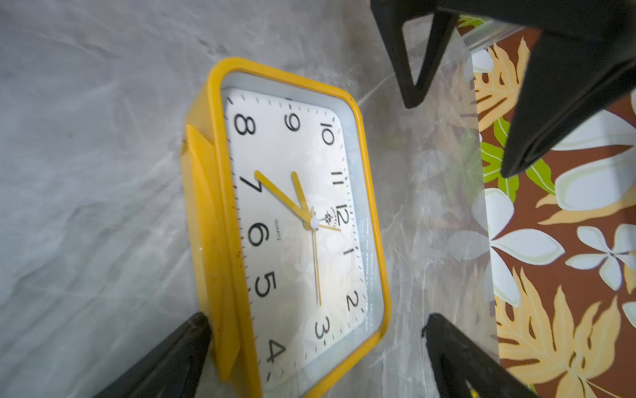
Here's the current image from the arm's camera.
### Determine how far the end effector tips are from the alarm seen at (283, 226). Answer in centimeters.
4.5 centimeters

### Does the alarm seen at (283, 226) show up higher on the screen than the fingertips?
yes

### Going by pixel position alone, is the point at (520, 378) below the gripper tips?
yes

